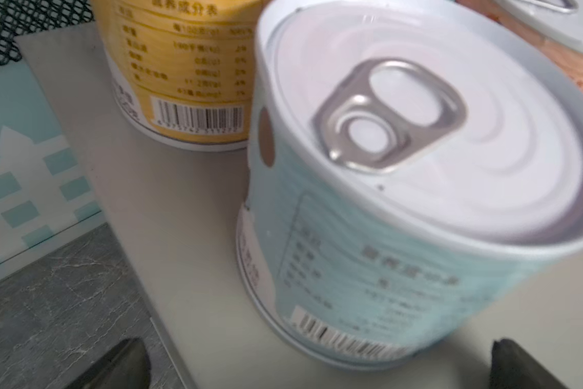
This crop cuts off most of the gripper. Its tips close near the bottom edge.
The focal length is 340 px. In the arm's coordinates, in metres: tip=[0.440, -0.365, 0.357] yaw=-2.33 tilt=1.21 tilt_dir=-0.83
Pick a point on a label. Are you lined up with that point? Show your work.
Label: pixel (176, 24)
Spot straight below the gripper: (311, 363)
Error right in the picture ≈ -0.045 m
Error up in the picture ≈ 0.061 m
Picture right, in the arm's axes = (cos(yaw), sin(yaw)) = (cos(-2.33), sin(-2.33)) = (-0.688, -0.725)
Picture up, in the arm's axes = (-sin(yaw), cos(yaw)) = (0.725, -0.688)
Move = error right × picture right + error up × picture up = -0.045 × (-0.688, -0.725) + 0.061 × (0.725, -0.688) = (0.075, -0.009) m
Goal = tip + move = (0.440, -0.365) + (0.075, -0.009) = (0.515, -0.374) m
Length of the move = √(0.075² + (-0.009)²) = 0.076 m
Lined up (within 0.02 m)? 0.076 ≥ 0.02, so no
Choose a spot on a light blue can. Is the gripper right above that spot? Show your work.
Light blue can: pixel (436, 160)
Spot straight below the gripper: (311, 363)
Error right in the picture ≈ 0.010 m
Error up in the picture ≈ 0.013 m
Picture right, in the arm's axes = (cos(yaw), sin(yaw)) = (cos(-2.33), sin(-2.33)) = (-0.688, -0.725)
Picture up, in the arm's axes = (-sin(yaw), cos(yaw)) = (0.725, -0.688)
Move = error right × picture right + error up × picture up = 0.010 × (-0.688, -0.725) + 0.013 × (0.725, -0.688) = (0.003, -0.016) m
Goal = tip + move = (0.440, -0.365) + (0.003, -0.016) = (0.443, -0.381) m
Length of the move = √(0.003² + (-0.016)²) = 0.016 m
Lined up (within 0.02 m)? 0.016 < 0.02, so yes
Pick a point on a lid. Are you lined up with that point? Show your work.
Lid: pixel (572, 2)
Spot straight below the gripper: (311, 363)
Error right in the picture ≈ 0.082 m
Error up in the picture ≈ 0.093 m
Picture right, in the arm's axes = (cos(yaw), sin(yaw)) = (cos(-2.33), sin(-2.33)) = (-0.688, -0.725)
Picture up, in the arm's axes = (-sin(yaw), cos(yaw)) = (0.725, -0.688)
Move = error right × picture right + error up × picture up = 0.082 × (-0.688, -0.725) + 0.093 × (0.725, -0.688) = (0.011, -0.123) m
Goal = tip + move = (0.440, -0.365) + (0.011, -0.123) = (0.451, -0.488) m
Length of the move = √(0.011² + (-0.123)²) = 0.123 m
Lined up (within 0.02 m)? 0.123 ≥ 0.02, so no
